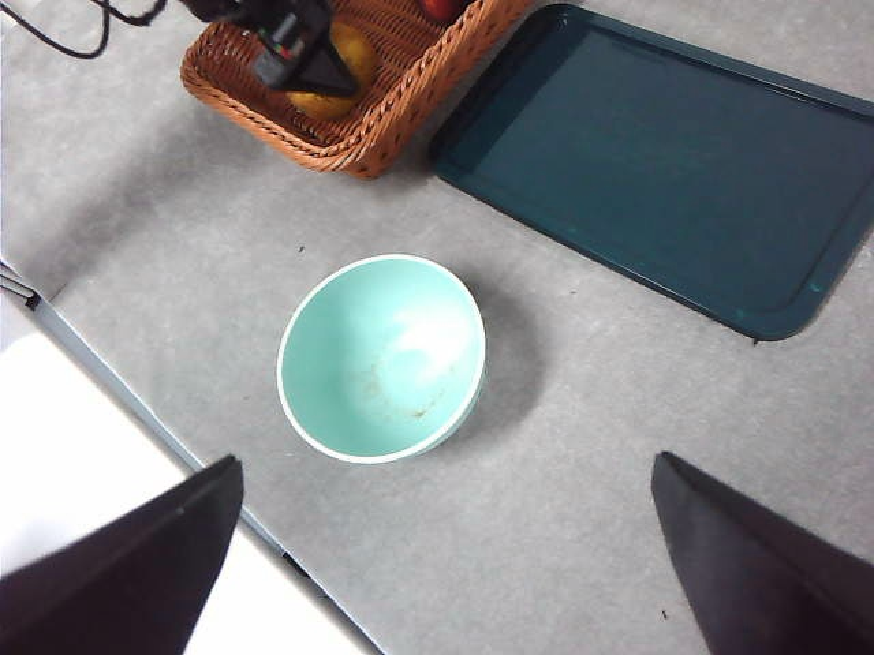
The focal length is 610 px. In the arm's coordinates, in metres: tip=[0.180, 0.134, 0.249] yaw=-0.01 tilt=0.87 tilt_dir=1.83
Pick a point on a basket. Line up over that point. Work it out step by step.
Basket: at (369, 123)
Spot straight below the gripper: (577, 571)
Error right in the picture ≈ -0.100 m
Error up in the picture ≈ 0.258 m
Picture right, in the arm's axes = (cos(yaw), sin(yaw)) = (cos(-0.01), sin(-0.01)) = (1.000, -0.010)
Picture up, in the arm's axes = (-sin(yaw), cos(yaw)) = (0.010, 1.000)
Move = error right * picture right + error up * picture up = -0.100 * (1.000, -0.010) + 0.258 * (0.010, 1.000) = (-0.097, 0.259) m
New position = tip + move = (0.180, 0.134) + (-0.097, 0.259) = (0.083, 0.393) m
Length of the move = sqrt((-0.097)^2 + 0.259^2) = 0.277 m
Lined up to begin with (within 0.02 m)? 0.277 >= 0.02, so no
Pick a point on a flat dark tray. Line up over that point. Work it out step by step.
Flat dark tray: at (669, 164)
Spot straight below the gripper: (577, 571)
Error right in the picture ≈ 0.079 m
Error up in the picture ≈ 0.237 m
Picture right, in the arm's axes = (cos(yaw), sin(yaw)) = (cos(-0.01), sin(-0.01)) = (1.000, -0.010)
Picture up, in the arm's axes = (-sin(yaw), cos(yaw)) = (0.010, 1.000)
Move = error right * picture right + error up * picture up = 0.079 * (1.000, -0.010) + 0.237 * (0.010, 1.000) = (0.081, 0.236) m
New position = tip + move = (0.180, 0.134) + (0.081, 0.236) = (0.261, 0.370) m
Length of the move = sqrt(0.081^2 + 0.236^2) = 0.250 m
Lined up to begin with (within 0.02 m)? 0.250 >= 0.02, so no
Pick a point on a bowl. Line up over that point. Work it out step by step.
Bowl: at (383, 358)
Spot straight below the gripper: (577, 571)
Error right in the picture ≈ -0.110 m
Error up in the picture ≈ 0.127 m
Picture right, in the arm's axes = (cos(yaw), sin(yaw)) = (cos(-0.01), sin(-0.01)) = (1.000, -0.010)
Picture up, in the arm's axes = (-sin(yaw), cos(yaw)) = (0.010, 1.000)
Move = error right * picture right + error up * picture up = -0.110 * (1.000, -0.010) + 0.127 * (0.010, 1.000) = (-0.109, 0.128) m
New position = tip + move = (0.180, 0.134) + (-0.109, 0.128) = (0.071, 0.262) m
Length of the move = sqrt((-0.109)^2 + 0.128^2) = 0.168 m
Lined up to begin with (within 0.02 m)? 0.168 >= 0.02, so no
